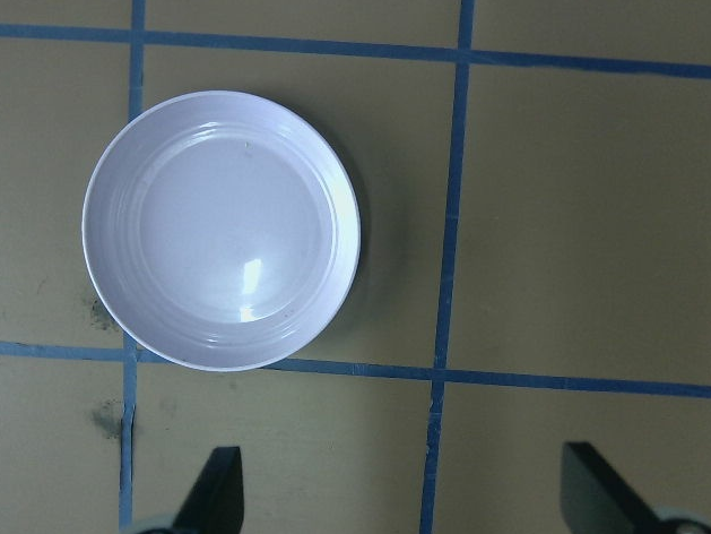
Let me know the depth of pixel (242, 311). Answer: Maybe 15.9 in.
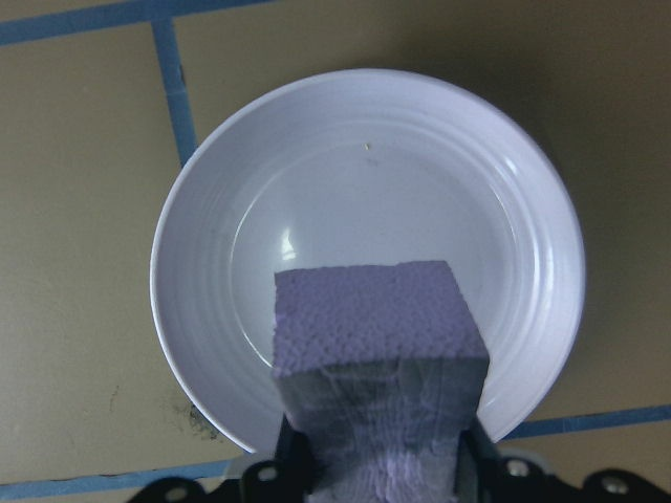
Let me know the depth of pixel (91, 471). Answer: Maybe 11.0 in.
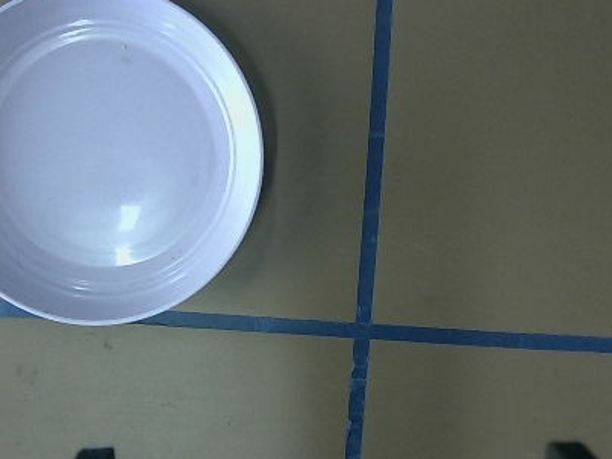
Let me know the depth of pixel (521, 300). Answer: Maybe 17.6 in.
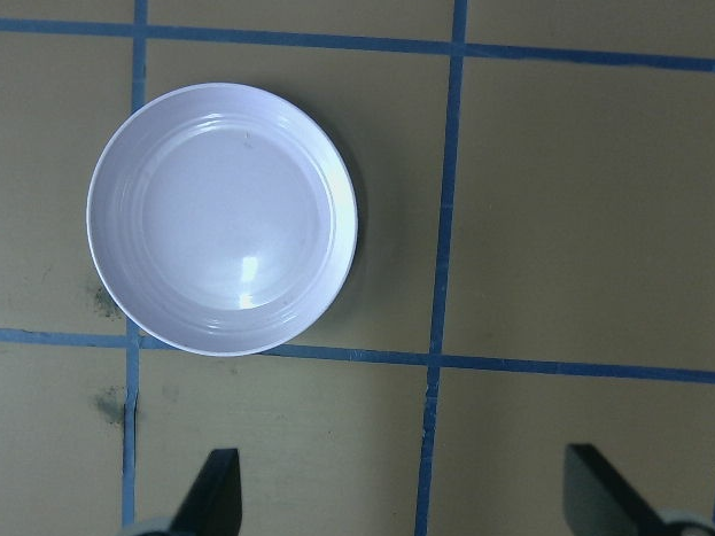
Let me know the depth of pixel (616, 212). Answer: Maybe 16.2 in.
